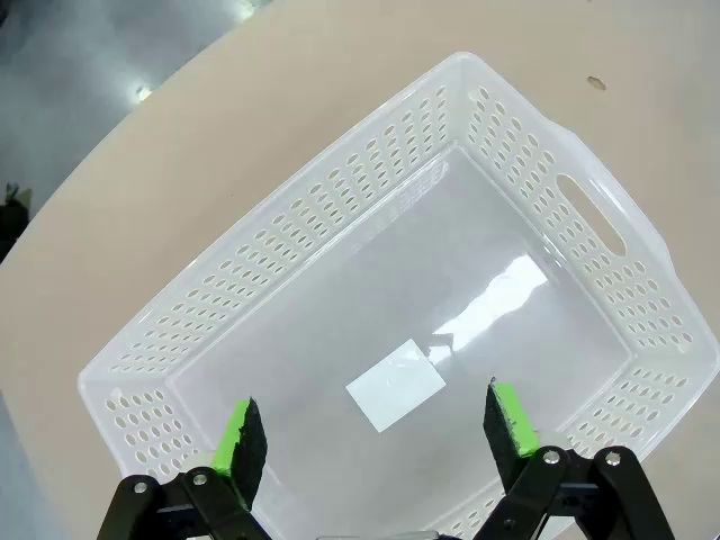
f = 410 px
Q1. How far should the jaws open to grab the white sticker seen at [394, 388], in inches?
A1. 1.4 inches.

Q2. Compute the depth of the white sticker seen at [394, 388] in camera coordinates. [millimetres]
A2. 241 millimetres.

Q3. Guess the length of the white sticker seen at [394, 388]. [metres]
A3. 0.051 metres.

